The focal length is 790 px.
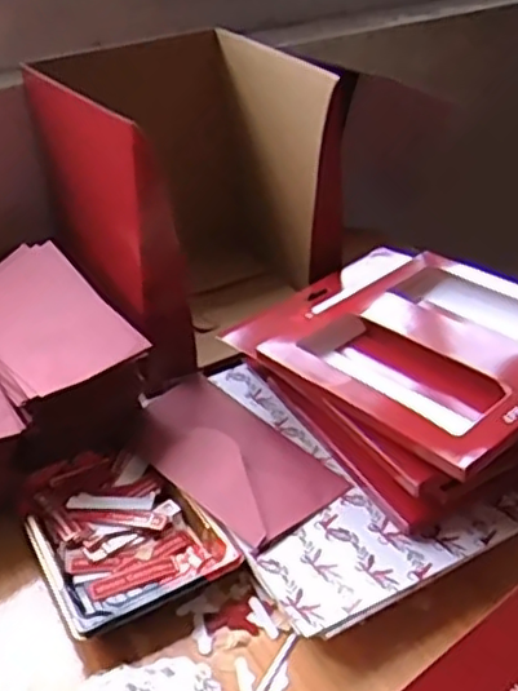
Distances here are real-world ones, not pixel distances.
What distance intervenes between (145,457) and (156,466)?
33mm

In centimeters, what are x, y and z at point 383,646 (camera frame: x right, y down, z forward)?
(7.3, 17.8, 46.8)

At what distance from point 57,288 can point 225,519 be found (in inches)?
9.73

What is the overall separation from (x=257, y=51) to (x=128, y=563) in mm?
472

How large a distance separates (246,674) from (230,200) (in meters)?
0.546

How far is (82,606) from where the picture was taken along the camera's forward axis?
50.3cm

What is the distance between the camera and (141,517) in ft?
1.814

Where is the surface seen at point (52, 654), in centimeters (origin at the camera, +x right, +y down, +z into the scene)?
(-12.6, 18.7, 48.0)

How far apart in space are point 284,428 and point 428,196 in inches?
44.63

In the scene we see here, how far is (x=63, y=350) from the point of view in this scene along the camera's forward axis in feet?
1.930

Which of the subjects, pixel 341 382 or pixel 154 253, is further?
pixel 154 253

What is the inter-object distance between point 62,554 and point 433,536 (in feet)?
0.813

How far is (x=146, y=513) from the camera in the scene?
21.86 inches

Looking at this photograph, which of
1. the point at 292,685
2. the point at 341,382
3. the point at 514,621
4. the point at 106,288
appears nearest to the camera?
the point at 514,621

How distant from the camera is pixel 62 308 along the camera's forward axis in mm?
627

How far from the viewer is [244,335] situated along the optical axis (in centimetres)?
60.8

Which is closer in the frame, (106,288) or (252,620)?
(252,620)

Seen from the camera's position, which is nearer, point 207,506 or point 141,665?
point 141,665

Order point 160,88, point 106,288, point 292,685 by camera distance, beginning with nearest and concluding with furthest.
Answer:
point 292,685, point 106,288, point 160,88

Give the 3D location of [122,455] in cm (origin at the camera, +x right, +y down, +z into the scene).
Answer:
(-10.5, 8.4, 60.4)

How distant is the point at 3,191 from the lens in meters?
0.764

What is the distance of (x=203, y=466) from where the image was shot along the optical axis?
561 millimetres

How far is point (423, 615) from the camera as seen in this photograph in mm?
482
